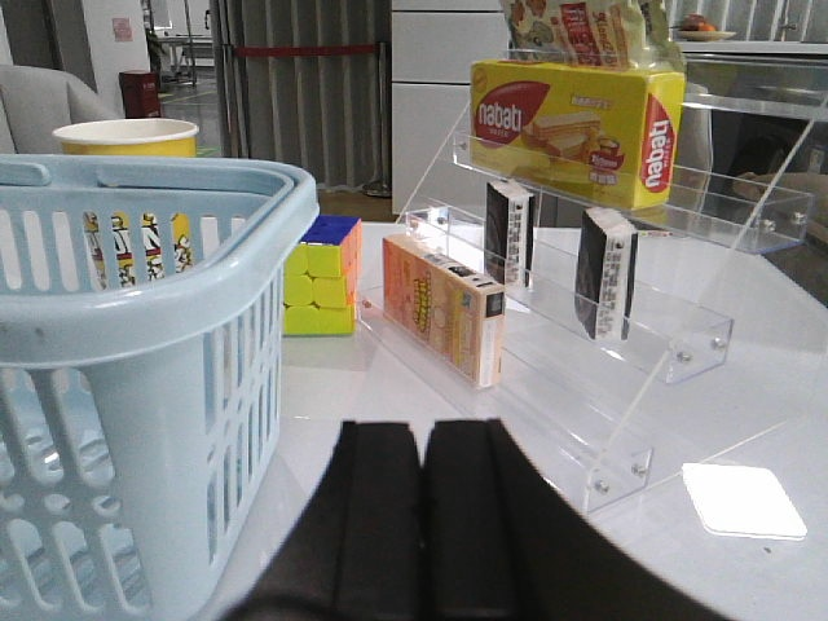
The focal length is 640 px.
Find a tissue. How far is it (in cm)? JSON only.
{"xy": [604, 272], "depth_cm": 40.1}
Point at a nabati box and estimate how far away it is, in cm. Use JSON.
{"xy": [575, 111], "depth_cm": 46.7}
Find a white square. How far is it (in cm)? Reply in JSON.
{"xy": [743, 498], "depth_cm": 39.2}
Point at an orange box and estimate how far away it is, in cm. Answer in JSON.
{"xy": [440, 308], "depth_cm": 51.6}
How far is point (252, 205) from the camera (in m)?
0.392
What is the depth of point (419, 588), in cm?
7.4
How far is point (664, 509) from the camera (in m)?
0.383
